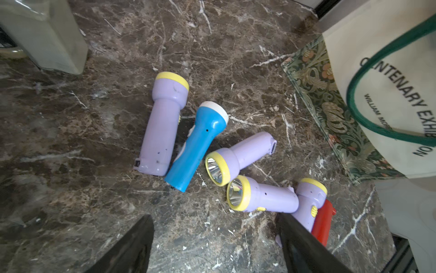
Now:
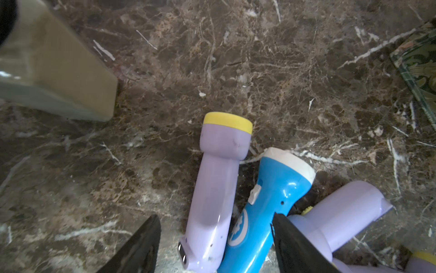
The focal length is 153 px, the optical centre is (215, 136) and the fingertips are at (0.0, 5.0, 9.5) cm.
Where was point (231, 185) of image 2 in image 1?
[175, 119]
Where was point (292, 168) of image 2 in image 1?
[215, 110]
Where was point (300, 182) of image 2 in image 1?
[218, 117]
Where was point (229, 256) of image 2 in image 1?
[172, 168]
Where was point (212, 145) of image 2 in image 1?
[161, 91]
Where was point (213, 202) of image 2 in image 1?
[161, 126]
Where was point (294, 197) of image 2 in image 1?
[216, 128]
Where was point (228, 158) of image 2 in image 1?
[173, 101]
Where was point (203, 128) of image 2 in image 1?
[155, 82]
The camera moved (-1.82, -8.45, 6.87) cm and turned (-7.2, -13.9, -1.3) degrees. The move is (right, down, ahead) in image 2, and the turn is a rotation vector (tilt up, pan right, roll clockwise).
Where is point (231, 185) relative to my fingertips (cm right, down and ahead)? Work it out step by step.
Same point in image 1: (175, 119)
Lens distortion: small
With the camera's turn undone = (175, 119) rotated by (7.2, 13.9, 1.3) degrees = (213, 99)
Parallax in y = 99 − 185 = -86 px
Pixels from centre = 99 − 136 = -37 px
Depth = (focal length × move down − pixels from centre × move ahead) ÷ parallax = (153 × (-8.45) − (-37) × 6.87) ÷ (-86) = (-1292.85 − (-254.19)) ÷ (-86) = -1038.66 ÷ (-86) = 12.1 cm
Right of the camera ≈ 1.3 cm
Down from the camera ≈ 3.6 cm
Offset = (right, down, depth) − fingertips = (1.3, 3.6, 12.1) − (0.0, 5.0, 9.5) = (1.3, -1.4, 2.6) cm
Is that point where the fingertips would close? no
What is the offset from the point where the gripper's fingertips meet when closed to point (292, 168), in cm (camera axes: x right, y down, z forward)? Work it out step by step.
Same point in image 1: (215, 110)
Lens distortion: small
With the camera's turn undone = (215, 110) rotated by (7.2, 13.9, 1.3) degrees = (254, 89)
Parallax in y = 89 − 168 = -79 px
Pixels from centre = 89 − 136 = -47 px
Depth = (focal length × move down − pixels from centre × move ahead) ÷ parallax = (153 × (-8.45) − (-47) × 6.87) ÷ (-79) = (-1292.85 − (-322.89)) ÷ (-79) = -969.96 ÷ (-79) = 12.3 cm
Right of the camera ≈ 6.2 cm
Down from the camera ≈ 2.4 cm
Offset = (right, down, depth) − fingertips = (6.2, 2.4, 12.3) − (0.0, 5.0, 9.5) = (6.2, -2.6, 2.8) cm
Is that point where the fingertips would close? no
